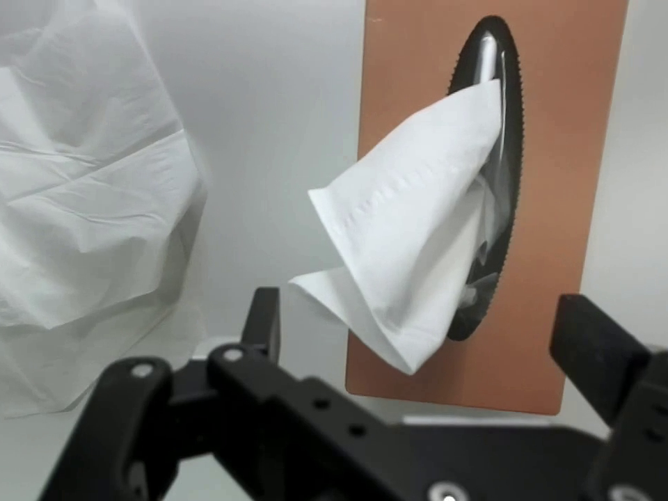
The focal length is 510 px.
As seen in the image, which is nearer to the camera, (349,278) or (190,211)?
(349,278)

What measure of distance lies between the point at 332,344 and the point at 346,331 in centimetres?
1.6

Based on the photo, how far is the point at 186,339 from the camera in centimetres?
42.9

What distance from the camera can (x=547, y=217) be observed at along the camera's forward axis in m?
0.249

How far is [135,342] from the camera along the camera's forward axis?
0.435m

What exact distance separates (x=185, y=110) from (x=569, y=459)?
362 mm

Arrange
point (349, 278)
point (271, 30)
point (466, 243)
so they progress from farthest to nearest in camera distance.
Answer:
1. point (271, 30)
2. point (466, 243)
3. point (349, 278)

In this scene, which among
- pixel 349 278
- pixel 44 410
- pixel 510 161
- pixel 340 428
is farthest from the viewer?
pixel 44 410

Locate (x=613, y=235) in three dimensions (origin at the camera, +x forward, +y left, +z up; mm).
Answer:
(371, -200, 11)

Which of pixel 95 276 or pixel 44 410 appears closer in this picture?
pixel 95 276

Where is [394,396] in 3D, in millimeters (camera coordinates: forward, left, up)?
(278, -33, -80)

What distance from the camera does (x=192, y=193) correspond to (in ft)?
1.271

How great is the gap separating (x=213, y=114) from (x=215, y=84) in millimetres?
22

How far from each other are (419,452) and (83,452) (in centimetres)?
5.5

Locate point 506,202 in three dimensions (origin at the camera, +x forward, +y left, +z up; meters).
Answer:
(0.251, -0.084, 0.024)

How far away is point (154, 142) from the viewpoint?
390mm

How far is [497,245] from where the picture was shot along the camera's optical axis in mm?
256

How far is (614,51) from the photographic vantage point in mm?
231

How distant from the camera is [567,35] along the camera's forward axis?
0.231 metres

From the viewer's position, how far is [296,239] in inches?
15.67

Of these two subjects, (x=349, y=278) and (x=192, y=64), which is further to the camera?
(x=192, y=64)

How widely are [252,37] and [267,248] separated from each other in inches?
6.13

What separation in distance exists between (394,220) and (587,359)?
0.079 m
